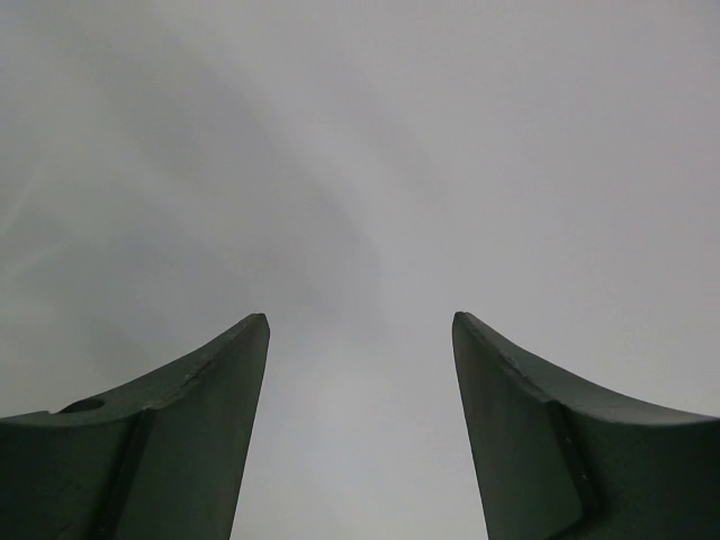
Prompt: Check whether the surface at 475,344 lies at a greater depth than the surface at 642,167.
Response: no

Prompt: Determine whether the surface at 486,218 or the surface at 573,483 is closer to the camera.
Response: the surface at 573,483

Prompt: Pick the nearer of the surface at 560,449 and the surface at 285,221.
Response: the surface at 560,449

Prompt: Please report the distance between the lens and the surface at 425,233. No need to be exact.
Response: 24 cm

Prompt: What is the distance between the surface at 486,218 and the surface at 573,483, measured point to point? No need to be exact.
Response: 19 cm

